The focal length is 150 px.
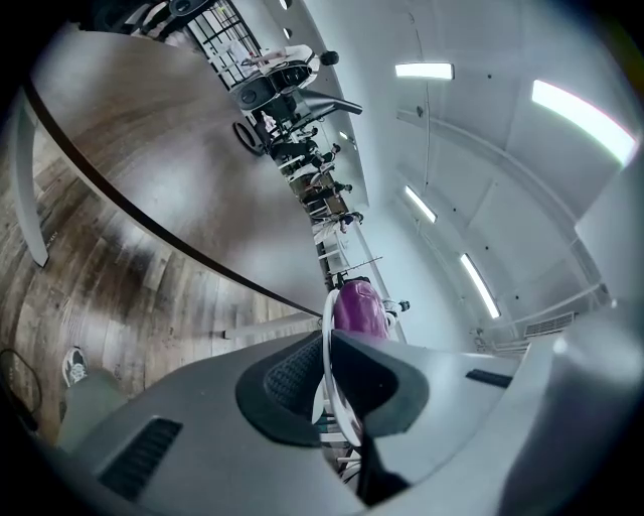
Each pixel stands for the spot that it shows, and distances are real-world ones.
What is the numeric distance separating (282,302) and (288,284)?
59mm

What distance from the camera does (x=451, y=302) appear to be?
10.362 feet

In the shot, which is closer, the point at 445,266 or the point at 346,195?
the point at 445,266

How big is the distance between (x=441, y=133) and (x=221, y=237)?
12.274 feet

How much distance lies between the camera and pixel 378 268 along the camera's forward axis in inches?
162.76

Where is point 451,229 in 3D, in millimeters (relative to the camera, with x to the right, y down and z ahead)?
(2900, -639, 2864)

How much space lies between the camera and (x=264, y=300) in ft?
4.66

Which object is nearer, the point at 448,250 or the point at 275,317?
the point at 275,317

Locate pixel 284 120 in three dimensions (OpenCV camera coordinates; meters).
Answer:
(-0.722, -2.481, 2.169)

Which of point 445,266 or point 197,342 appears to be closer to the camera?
point 197,342

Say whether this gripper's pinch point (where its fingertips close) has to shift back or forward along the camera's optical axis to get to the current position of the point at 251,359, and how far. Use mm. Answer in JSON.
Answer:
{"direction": "back", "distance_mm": 46}

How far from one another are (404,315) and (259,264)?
13.376 feet

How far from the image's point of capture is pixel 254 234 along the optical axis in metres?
0.38

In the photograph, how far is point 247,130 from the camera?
20.04 inches

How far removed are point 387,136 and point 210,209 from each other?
4720 mm

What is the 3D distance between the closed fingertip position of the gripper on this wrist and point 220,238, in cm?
26.8

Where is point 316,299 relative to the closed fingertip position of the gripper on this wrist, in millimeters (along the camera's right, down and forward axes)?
(-42, 134, 544)

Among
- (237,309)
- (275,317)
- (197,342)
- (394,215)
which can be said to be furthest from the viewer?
(394,215)

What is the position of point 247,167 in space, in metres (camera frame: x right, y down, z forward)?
(-0.266, -0.309, 0.450)

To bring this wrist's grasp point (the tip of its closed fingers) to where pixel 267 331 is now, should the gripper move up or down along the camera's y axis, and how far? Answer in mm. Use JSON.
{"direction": "down", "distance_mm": 383}

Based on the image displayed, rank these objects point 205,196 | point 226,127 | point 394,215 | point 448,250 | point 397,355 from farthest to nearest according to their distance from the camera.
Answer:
point 394,215, point 448,250, point 226,127, point 205,196, point 397,355

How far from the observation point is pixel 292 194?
952mm

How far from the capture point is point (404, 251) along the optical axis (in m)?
4.10

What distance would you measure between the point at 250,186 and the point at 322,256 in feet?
11.80

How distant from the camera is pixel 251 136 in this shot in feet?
1.74

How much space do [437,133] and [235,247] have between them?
12.485 feet

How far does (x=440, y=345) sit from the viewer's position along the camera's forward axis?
2.89m
